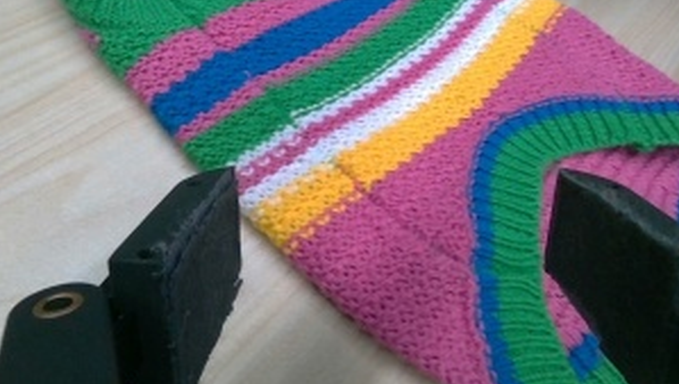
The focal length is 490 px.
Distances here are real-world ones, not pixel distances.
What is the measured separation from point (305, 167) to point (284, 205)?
1.5cm

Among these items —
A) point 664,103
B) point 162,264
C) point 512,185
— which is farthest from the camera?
point 664,103

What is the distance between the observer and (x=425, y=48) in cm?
18.6

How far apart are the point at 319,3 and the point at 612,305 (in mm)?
147

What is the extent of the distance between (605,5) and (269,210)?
0.644 ft

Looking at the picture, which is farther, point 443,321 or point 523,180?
point 523,180

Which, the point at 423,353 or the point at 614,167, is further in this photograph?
the point at 614,167

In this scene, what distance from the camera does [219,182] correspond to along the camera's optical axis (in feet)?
0.301

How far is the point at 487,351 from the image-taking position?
0.133 metres

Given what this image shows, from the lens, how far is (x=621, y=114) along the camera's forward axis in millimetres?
181

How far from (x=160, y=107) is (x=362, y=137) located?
0.064 meters

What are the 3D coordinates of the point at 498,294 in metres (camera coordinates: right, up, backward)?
(0.046, -0.029, -0.142)

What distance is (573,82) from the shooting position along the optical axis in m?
0.186

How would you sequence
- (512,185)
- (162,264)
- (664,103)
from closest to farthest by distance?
(162,264), (512,185), (664,103)

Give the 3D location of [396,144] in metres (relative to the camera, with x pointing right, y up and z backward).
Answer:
(0.019, 0.016, -0.161)

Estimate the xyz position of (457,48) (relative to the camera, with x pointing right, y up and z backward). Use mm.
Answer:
(46, 56, -188)

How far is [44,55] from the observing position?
16.5 centimetres

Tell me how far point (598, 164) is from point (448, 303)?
84 mm

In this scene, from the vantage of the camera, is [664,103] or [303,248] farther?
[664,103]

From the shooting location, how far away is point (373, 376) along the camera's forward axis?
13.5cm

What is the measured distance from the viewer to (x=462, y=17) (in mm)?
195

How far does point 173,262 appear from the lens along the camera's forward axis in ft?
0.230
